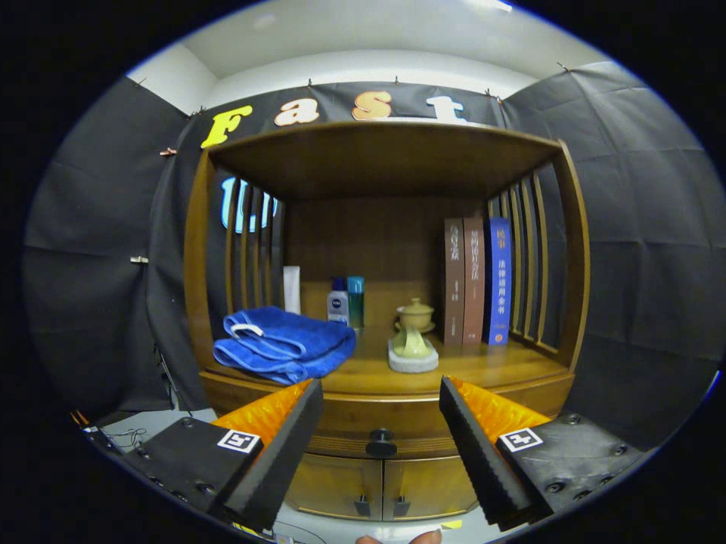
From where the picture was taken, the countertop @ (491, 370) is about 0.296 metres away.
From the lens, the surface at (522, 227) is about 0.440 metres away.
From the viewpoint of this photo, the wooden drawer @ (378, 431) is 0.249 metres away.
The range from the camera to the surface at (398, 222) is 0.606 metres.
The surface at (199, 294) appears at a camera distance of 0.305 metres.
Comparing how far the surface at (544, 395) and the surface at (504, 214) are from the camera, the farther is the surface at (504, 214).
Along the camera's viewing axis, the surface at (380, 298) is 0.606 metres out.
